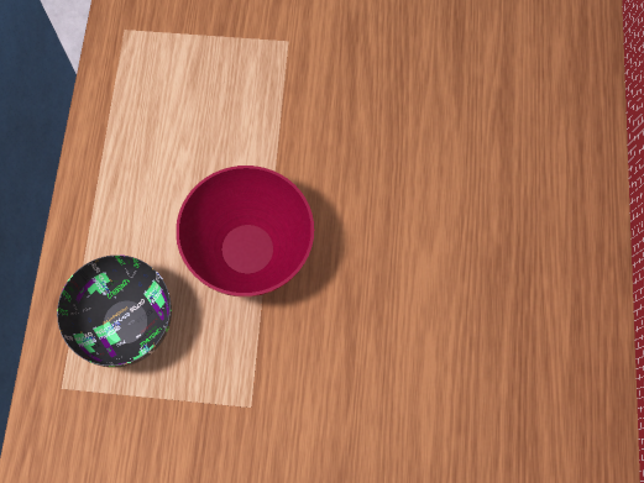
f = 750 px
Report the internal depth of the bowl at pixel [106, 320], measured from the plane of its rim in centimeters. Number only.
9
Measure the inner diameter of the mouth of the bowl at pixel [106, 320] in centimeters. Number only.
17
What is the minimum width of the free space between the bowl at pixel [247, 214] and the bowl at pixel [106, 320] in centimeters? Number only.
4
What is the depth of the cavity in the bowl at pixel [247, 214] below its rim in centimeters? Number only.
10
